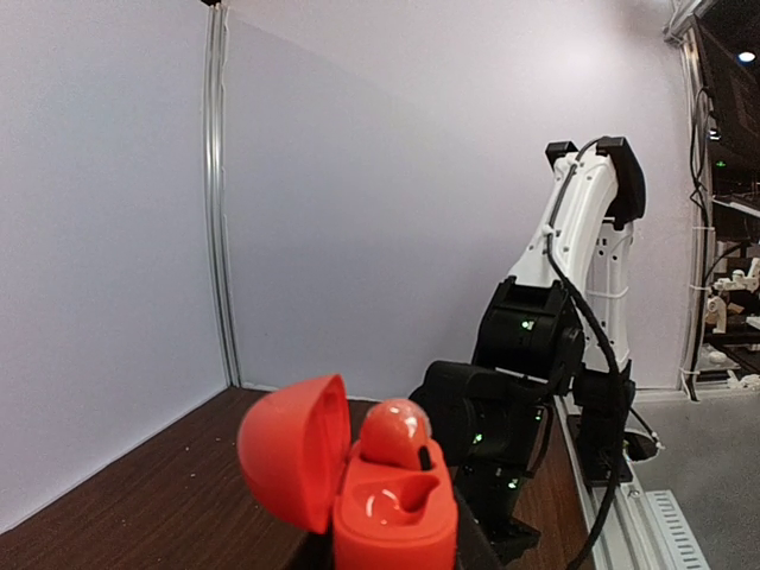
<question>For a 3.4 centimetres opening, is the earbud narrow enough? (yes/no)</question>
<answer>Yes</answer>
